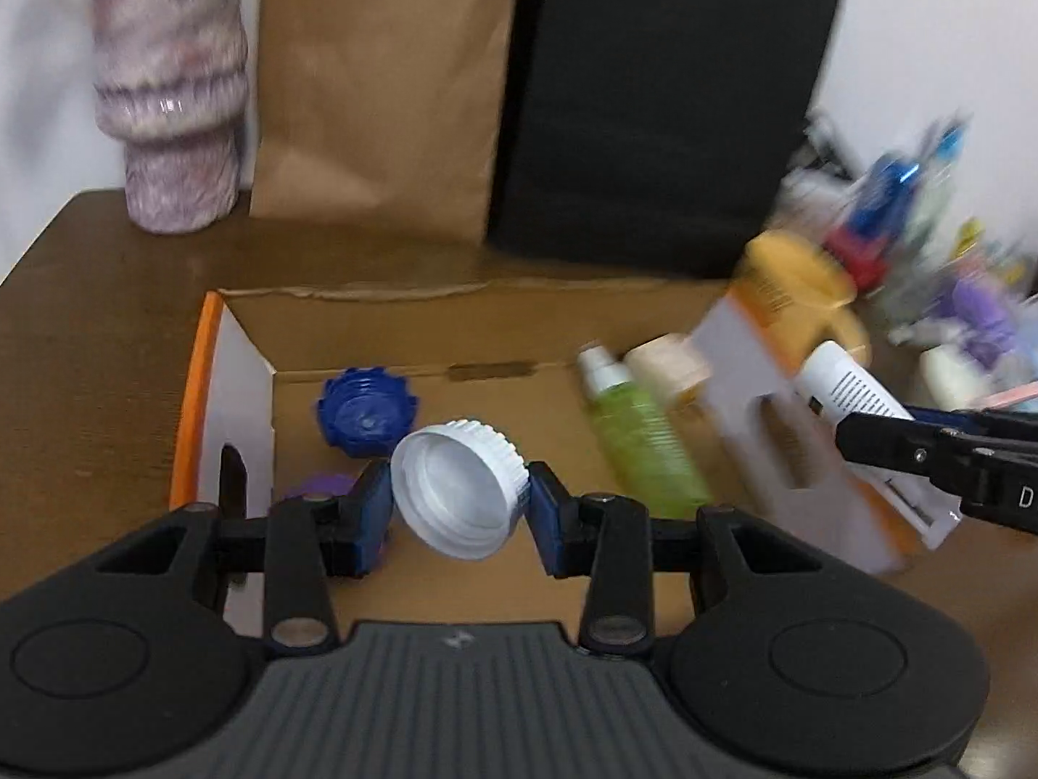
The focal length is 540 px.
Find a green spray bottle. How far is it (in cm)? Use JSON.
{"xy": [638, 438], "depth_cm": 28.9}
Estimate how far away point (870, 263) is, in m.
0.519
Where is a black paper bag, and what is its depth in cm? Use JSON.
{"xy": [667, 96], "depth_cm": 36.8}
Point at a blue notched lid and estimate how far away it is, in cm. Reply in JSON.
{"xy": [366, 412], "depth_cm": 28.3}
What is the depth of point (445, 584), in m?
0.239
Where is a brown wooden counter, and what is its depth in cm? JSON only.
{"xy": [72, 321], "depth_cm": 32.3}
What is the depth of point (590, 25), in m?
0.332
